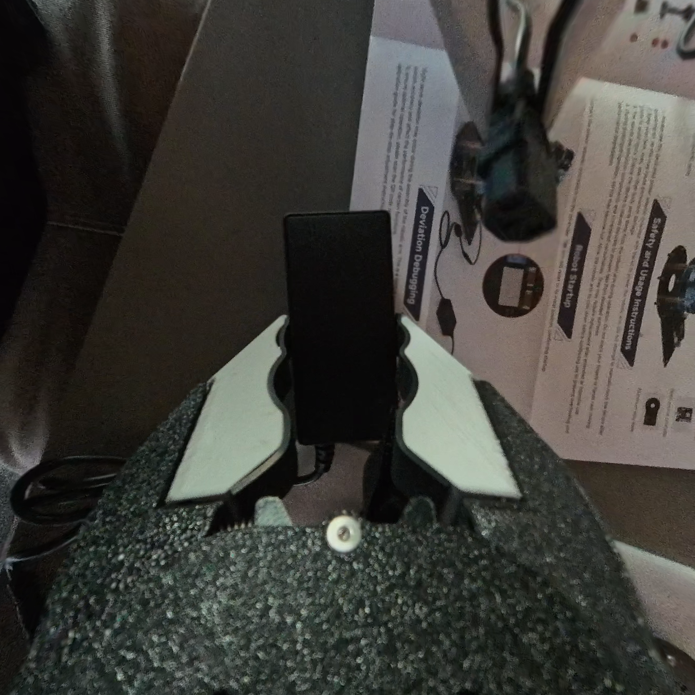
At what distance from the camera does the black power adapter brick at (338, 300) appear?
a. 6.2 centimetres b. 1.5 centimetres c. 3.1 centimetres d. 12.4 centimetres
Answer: d
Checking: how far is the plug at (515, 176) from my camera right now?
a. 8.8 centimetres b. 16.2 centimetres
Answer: a
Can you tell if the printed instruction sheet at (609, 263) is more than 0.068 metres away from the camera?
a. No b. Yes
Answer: b
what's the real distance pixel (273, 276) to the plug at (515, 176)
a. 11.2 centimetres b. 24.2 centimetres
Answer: a
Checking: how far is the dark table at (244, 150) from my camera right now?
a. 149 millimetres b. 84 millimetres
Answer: a
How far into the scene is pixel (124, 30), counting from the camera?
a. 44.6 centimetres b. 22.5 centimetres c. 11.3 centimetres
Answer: b
